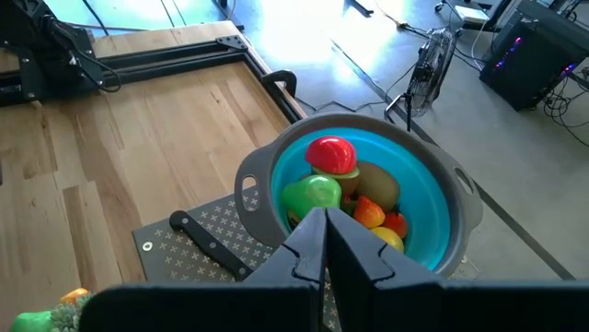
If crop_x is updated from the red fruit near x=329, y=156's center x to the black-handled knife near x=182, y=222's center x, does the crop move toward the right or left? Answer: Left.
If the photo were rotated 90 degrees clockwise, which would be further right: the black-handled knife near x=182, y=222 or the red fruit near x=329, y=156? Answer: The red fruit.
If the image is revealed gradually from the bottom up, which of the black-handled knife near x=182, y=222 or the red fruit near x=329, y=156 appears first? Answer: The black-handled knife.
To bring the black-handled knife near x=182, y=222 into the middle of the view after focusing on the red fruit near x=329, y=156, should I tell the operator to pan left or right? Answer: Left.
